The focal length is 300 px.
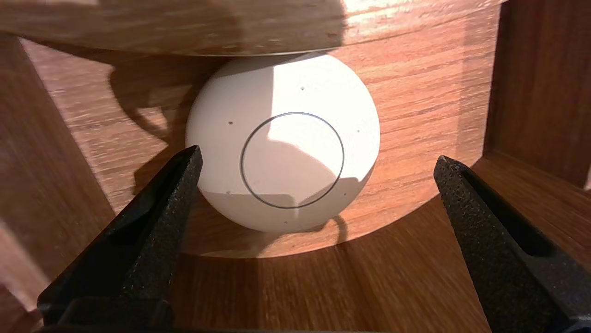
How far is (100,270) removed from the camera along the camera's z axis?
0.227ft

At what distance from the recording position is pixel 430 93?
0.585 ft

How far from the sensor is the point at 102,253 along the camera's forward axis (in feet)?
0.240

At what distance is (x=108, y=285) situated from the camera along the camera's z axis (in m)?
0.066

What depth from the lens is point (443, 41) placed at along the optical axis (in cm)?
16.6
